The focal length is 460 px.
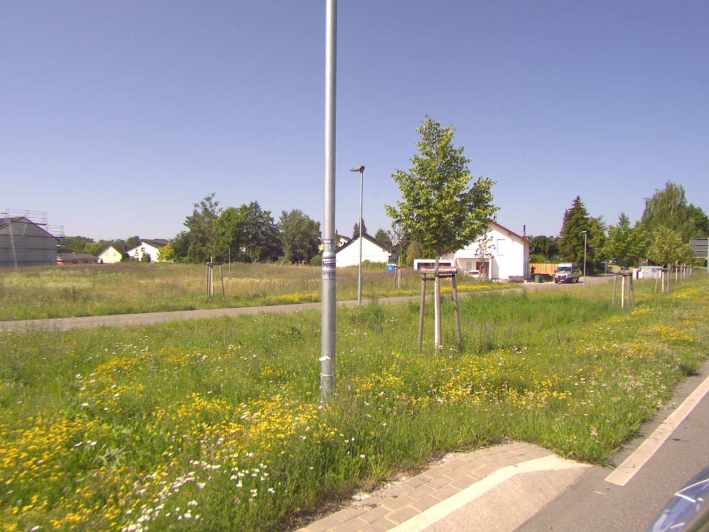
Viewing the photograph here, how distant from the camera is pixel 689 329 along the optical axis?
9.95 m

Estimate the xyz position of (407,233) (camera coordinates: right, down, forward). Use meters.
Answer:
(1.02, -0.61, 9.15)

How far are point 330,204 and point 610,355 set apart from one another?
620cm

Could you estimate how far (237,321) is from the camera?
1248 cm

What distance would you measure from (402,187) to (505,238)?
60442mm

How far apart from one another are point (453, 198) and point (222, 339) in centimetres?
544

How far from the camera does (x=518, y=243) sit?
65412 millimetres

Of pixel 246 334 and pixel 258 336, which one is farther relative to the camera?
pixel 246 334

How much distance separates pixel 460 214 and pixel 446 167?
990 millimetres

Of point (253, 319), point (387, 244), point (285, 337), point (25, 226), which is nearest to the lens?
point (285, 337)

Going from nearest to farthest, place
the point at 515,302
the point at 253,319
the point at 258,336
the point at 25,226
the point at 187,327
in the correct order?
1. the point at 258,336
2. the point at 187,327
3. the point at 253,319
4. the point at 515,302
5. the point at 25,226

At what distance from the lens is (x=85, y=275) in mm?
47692

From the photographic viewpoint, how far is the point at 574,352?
855 cm

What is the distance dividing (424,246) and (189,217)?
13.4 metres

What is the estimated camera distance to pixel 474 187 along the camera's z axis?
9.14m

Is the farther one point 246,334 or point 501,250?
point 501,250

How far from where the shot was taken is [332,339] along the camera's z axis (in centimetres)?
1065

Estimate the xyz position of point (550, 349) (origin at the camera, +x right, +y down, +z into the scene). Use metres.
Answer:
(3.58, 1.47, 8.82)

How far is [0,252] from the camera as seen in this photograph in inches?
2704

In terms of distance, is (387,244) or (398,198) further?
(387,244)

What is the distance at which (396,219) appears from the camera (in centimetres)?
913

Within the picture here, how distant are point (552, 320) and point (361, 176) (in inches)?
323

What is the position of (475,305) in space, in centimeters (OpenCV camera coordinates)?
(490, 153, 1931)
